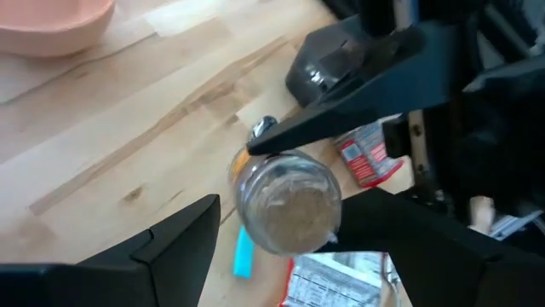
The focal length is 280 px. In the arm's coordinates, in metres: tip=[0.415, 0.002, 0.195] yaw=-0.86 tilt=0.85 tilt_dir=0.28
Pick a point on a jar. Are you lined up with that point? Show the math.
Jar: at (288, 202)
Spot straight below the gripper: (300, 204)
Gap right in the picture ≈ -0.014 m
Gap up in the picture ≈ -0.004 m
Picture right, in the arm's axes = (cos(yaw), sin(yaw)) = (cos(-0.86), sin(-0.86)) = (0.652, -0.758)
Picture up, in the arm's axes = (-sin(yaw), cos(yaw)) = (0.758, 0.652)
Move = gap right × picture right + gap up × picture up = -0.014 × (0.652, -0.758) + (-0.004) × (0.758, 0.652) = (-0.012, 0.008) m
New position = tip + move = (0.415, 0.002) + (-0.012, 0.008) = (0.403, 0.010) m
Distance to move = √((-0.012)² + 0.008²) = 0.014 m
Lined up (within 0.02 m)? 0.014 < 0.02, so yes
